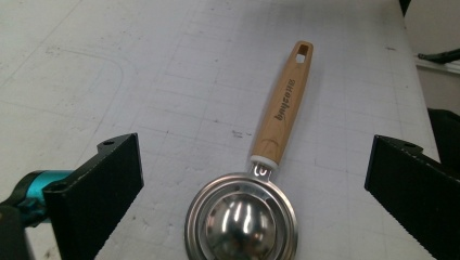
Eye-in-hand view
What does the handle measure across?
2.1cm
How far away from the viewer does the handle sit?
17.2cm
